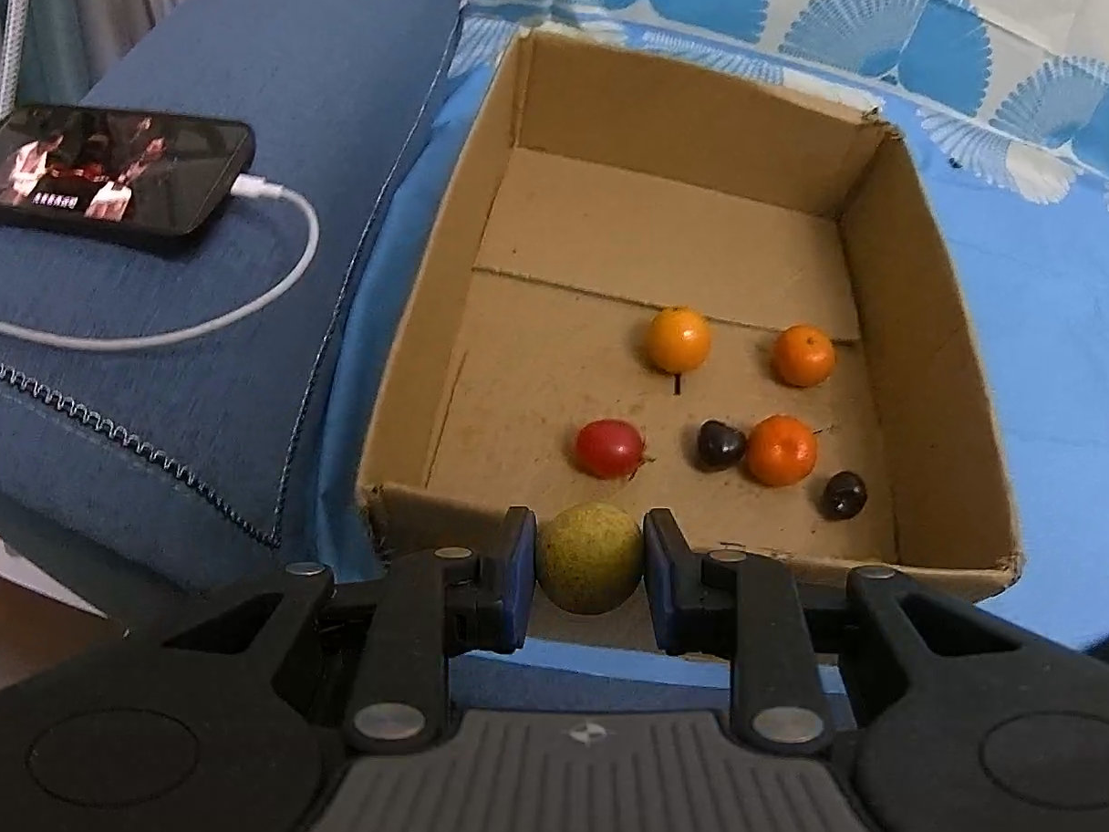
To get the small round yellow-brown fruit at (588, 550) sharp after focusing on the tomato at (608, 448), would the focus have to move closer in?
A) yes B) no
A) yes
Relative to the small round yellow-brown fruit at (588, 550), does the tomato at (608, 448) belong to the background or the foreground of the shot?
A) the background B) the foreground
A) the background
